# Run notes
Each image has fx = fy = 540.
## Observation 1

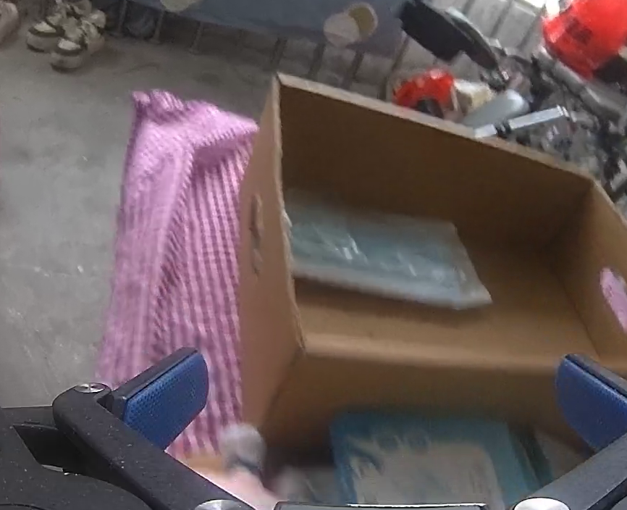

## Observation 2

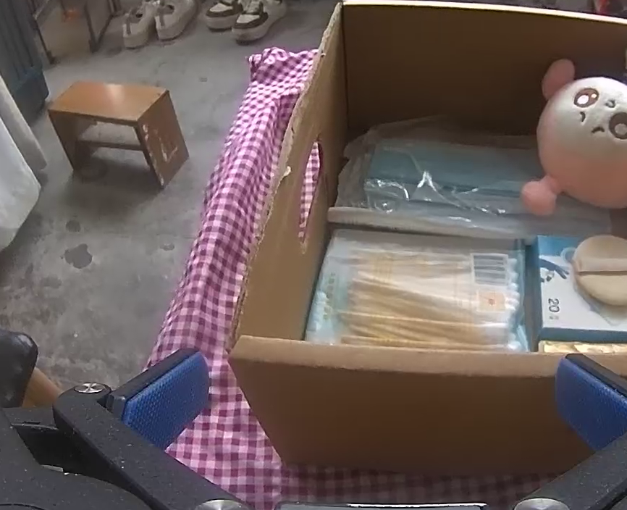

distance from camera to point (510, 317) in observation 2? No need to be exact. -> 28 cm.
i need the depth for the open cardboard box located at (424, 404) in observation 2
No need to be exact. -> 19 cm.
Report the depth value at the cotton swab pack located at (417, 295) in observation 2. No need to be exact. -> 30 cm.
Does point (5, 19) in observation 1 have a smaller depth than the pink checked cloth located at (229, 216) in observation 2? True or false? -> False.
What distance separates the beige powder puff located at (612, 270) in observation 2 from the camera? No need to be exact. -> 27 cm.
